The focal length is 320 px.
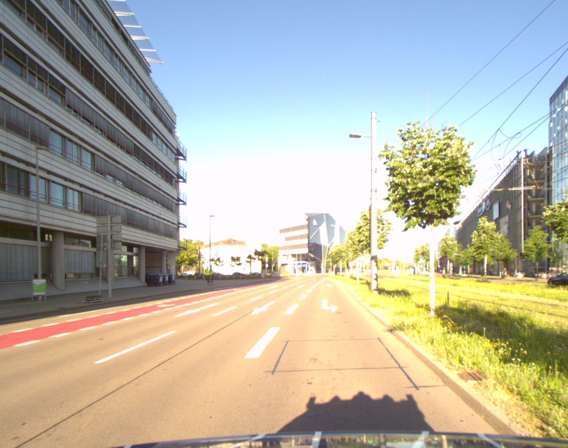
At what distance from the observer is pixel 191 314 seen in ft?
44.2

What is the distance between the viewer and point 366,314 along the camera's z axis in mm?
10818

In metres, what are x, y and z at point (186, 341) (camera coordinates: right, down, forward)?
(-2.41, 3.00, 8.01)

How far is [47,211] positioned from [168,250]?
72.4 ft

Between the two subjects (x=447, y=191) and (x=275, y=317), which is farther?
(x=275, y=317)

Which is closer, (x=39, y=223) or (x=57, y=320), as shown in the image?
(x=57, y=320)

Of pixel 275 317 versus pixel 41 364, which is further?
pixel 275 317

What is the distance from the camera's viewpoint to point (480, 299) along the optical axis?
16392mm

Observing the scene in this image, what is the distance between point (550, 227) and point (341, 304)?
49.8ft

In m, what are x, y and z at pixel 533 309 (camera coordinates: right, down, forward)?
(10.77, 3.58, 12.08)

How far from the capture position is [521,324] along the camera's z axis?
7.88 meters

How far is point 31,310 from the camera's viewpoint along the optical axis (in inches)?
631

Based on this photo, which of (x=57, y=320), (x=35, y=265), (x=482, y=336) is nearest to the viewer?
(x=482, y=336)

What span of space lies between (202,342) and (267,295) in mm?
13631

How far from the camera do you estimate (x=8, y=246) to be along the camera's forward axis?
19.5m

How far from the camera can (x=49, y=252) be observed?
22.5 metres

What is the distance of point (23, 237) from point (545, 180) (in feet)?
233

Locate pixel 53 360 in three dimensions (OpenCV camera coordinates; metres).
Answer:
(-4.76, 2.88, 6.86)

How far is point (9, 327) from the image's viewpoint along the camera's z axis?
12.0m

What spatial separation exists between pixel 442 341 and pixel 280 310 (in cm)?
844

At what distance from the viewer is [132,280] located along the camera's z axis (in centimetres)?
3219

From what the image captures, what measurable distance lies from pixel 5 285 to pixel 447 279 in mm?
38783

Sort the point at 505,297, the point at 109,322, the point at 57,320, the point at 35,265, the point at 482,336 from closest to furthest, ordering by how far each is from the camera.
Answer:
the point at 482,336 < the point at 109,322 < the point at 57,320 < the point at 505,297 < the point at 35,265
